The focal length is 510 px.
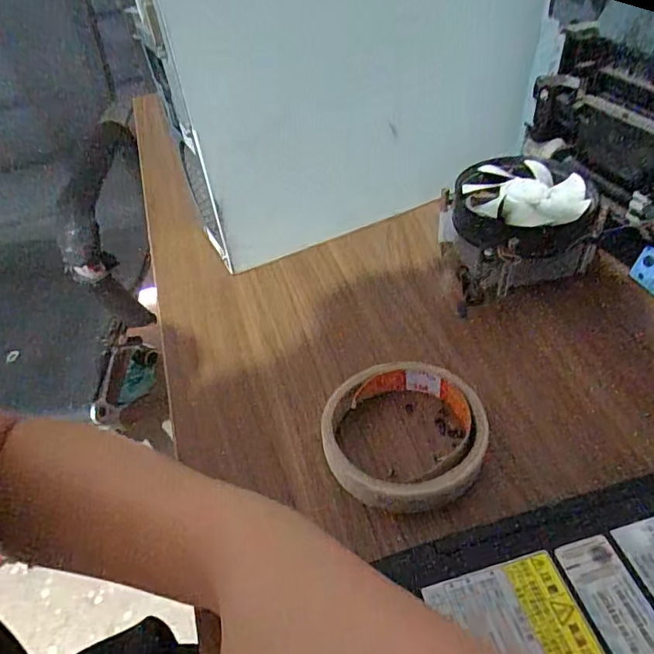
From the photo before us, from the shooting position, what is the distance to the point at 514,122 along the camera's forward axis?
0.451m

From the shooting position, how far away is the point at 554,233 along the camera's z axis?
1.094 ft

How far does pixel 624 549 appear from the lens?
0.207 meters

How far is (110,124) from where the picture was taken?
71.5 centimetres

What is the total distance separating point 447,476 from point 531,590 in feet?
0.211

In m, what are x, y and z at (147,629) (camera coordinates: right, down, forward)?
(-0.148, 0.250, 0.418)

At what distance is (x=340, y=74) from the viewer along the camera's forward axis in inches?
12.39

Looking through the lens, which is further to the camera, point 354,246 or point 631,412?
point 354,246

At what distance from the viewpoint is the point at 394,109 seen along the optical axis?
1.273 ft

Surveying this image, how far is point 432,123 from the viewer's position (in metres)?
0.422

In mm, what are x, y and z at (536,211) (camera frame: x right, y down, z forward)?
(142, -78, 342)

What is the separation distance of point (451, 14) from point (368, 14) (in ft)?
0.296

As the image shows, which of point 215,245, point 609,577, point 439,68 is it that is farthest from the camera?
point 215,245

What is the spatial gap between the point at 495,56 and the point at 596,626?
367mm

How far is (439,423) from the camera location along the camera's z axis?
0.301 m

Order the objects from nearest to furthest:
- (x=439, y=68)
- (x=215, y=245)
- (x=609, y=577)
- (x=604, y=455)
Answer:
1. (x=609, y=577)
2. (x=604, y=455)
3. (x=439, y=68)
4. (x=215, y=245)

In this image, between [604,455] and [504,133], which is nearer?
[604,455]

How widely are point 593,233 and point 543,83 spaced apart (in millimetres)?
117

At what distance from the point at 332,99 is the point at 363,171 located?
0.428 feet

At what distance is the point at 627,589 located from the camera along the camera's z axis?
198 mm

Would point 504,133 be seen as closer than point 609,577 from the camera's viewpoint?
No

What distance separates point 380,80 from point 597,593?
0.314 meters

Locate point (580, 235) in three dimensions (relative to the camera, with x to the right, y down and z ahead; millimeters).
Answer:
(171, -62, 340)
